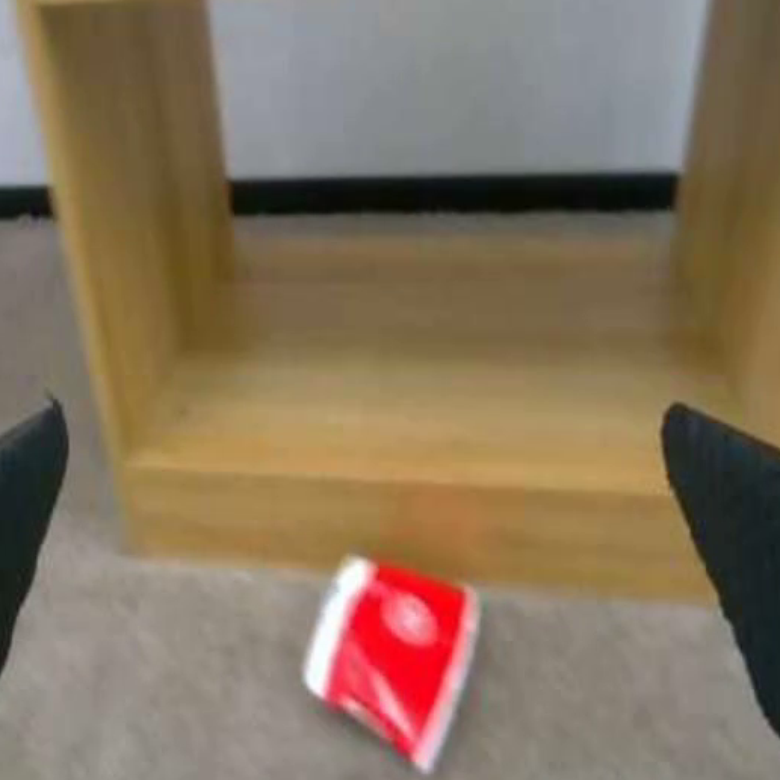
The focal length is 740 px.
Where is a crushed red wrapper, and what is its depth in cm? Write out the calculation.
Location: (392, 656)
Edge pixels: (310, 640), (465, 686)
Apparent size = sqrt((465 - 310)**2 + (686 - 640)**2) = 162 px
Real size ~ 12.7 cm
Depth = focal length * real size / apparent size = 740 * 12.7 / 162 = 58.0 cm
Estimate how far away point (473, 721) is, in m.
0.597
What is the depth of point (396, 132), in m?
1.192
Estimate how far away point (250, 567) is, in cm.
73.1
